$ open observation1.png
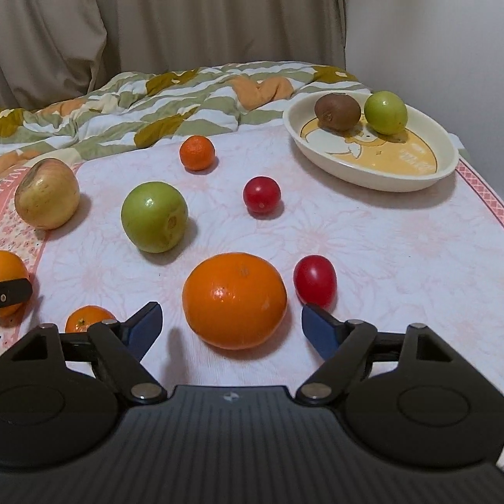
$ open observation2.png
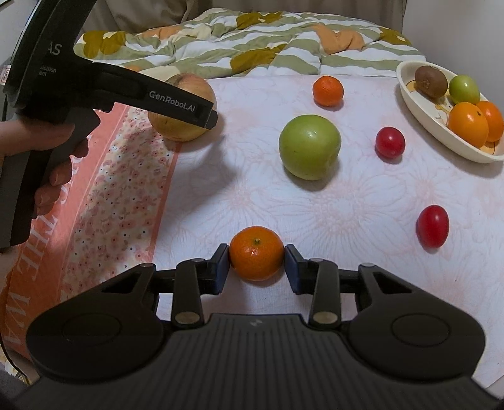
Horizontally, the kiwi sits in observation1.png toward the right.
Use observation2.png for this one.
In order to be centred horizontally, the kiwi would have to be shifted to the left.
